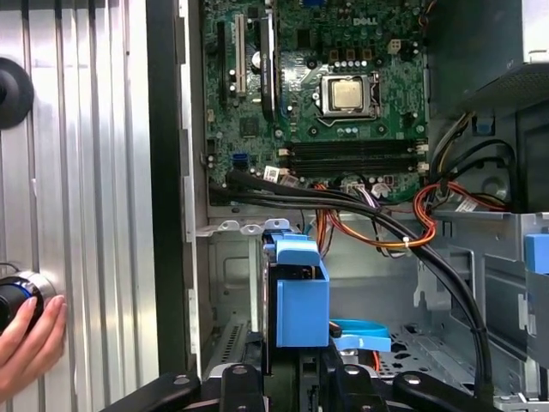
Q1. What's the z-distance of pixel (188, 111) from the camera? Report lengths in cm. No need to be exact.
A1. 23 cm

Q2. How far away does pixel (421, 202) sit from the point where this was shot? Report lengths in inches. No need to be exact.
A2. 14 in

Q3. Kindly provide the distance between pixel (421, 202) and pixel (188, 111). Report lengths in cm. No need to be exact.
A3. 25 cm

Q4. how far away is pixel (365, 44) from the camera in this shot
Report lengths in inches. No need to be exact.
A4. 15 in

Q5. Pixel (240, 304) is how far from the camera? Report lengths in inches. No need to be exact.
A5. 15 in

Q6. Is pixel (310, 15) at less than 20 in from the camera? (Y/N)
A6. Y

